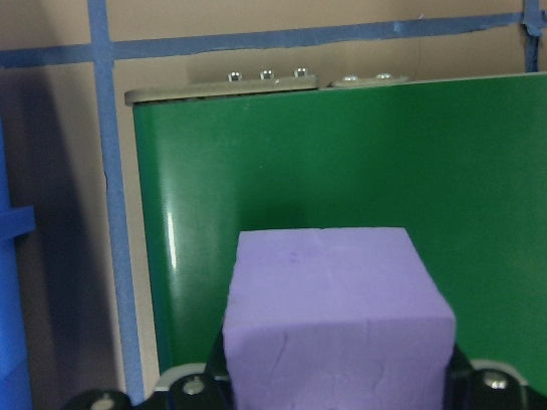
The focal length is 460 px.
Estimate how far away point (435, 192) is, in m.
0.197
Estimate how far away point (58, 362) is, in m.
0.265
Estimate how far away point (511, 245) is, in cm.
20.0
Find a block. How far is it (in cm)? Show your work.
Pixel: (339, 320)
Opposite edges: (225, 319), (454, 319)
Apparent size = 454 - 225 = 229 px
Actual size ≈ 5.6 cm
Depth = focal length * actual size / apparent size = 460 * 5.6 / 229 = 11.2 cm
